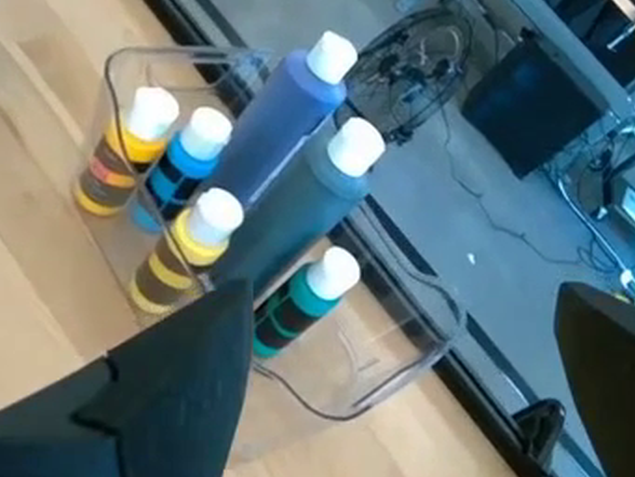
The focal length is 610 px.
Which side of the photo is the bottle at 120,164 on, right or left?
left
To move the bottle at 120,164 toward the middle of the image, do I slide it left or right?
right
